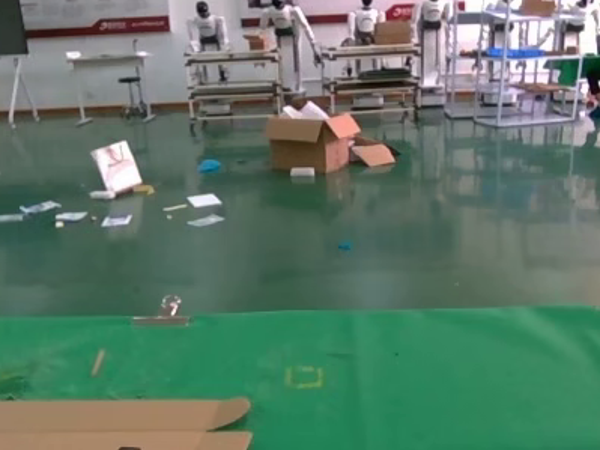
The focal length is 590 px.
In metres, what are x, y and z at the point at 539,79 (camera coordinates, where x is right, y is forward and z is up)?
(2.671, 6.450, 1.630)

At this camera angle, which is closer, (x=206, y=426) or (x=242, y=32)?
(x=206, y=426)

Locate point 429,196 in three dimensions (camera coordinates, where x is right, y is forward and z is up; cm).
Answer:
(91.9, 416.3, 20.4)

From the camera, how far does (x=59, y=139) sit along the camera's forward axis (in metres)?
5.933

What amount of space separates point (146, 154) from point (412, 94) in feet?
10.091

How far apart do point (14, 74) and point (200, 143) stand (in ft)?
9.339

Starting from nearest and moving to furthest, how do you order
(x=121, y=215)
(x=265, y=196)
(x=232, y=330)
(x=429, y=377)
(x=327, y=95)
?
(x=429, y=377), (x=232, y=330), (x=121, y=215), (x=265, y=196), (x=327, y=95)

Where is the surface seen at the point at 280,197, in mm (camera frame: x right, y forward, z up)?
(-135, 4166, 192)

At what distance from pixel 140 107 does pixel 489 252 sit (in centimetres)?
503.9

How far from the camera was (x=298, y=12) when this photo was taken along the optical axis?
663.5 cm

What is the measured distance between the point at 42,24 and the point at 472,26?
484.2 centimetres

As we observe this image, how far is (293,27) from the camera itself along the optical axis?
264.33 inches

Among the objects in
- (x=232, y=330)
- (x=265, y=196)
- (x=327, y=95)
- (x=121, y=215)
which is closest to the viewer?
(x=232, y=330)

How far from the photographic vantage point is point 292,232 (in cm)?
352.3

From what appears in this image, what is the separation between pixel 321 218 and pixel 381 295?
1105 mm

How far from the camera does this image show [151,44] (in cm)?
685.0

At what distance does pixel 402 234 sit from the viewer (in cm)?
346.4

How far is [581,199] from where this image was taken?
13.084 feet

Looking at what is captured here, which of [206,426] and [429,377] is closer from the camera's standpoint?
[206,426]

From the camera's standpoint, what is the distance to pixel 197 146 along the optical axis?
18.058 ft

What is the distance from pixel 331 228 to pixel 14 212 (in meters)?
2.074

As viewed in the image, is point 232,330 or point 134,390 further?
point 232,330

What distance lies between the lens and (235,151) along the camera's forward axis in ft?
17.850
